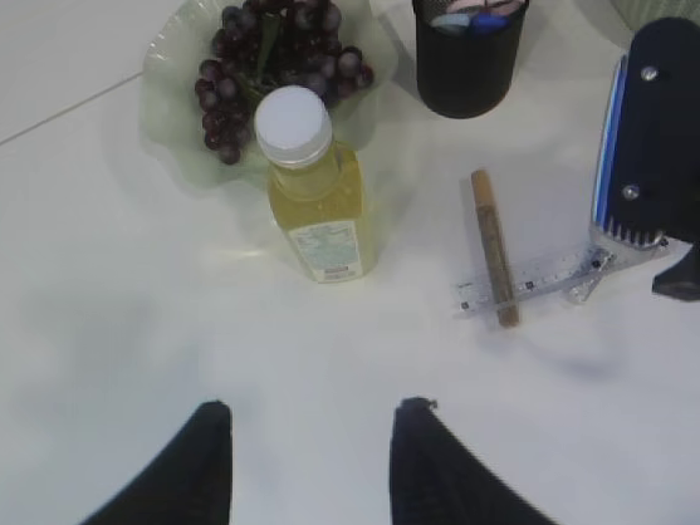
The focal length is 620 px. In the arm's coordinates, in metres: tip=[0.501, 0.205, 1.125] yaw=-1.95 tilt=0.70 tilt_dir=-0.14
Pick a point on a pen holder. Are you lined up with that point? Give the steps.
Pen holder: pixel (464, 75)
Where the gripper would land if it went straight down: (398, 472)
Gap right in the image ≈ 0.065 m
Gap up in the image ≈ 0.288 m
Image right, in the arm's axes = (cos(yaw), sin(yaw)) = (cos(-1.95), sin(-1.95)) = (-0.370, -0.929)
Image up, in the arm's axes = (-sin(yaw), cos(yaw)) = (0.929, -0.370)
Move = gap right · image right + gap up · image up = 0.065 · (-0.370, -0.929) + 0.288 · (0.929, -0.370) = (0.244, -0.167) m
Goal = tip + move = (0.501, 0.205) + (0.244, -0.167) = (0.745, 0.038) m
Length of the move = √(0.244² + (-0.167)²) = 0.296 m
Lined up (within 0.02 m)? 0.296 ≥ 0.02, so no
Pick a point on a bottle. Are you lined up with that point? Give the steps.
Bottle: pixel (316, 194)
Where the gripper would land if it went straight down: (398, 472)
Gap right in the image ≈ -0.034 m
Gap up in the image ≈ 0.155 m
Image right, in the arm's axes = (cos(yaw), sin(yaw)) = (cos(-1.95), sin(-1.95)) = (-0.370, -0.929)
Image up, in the arm's axes = (-sin(yaw), cos(yaw)) = (0.929, -0.370)
Move = gap right · image right + gap up · image up = -0.034 · (-0.370, -0.929) + 0.155 · (0.929, -0.370) = (0.157, -0.026) m
Goal = tip + move = (0.501, 0.205) + (0.157, -0.026) = (0.658, 0.179) m
Length of the move = √(0.157² + (-0.026)²) = 0.159 m
Lined up (within 0.02 m)? 0.159 ≥ 0.02, so no
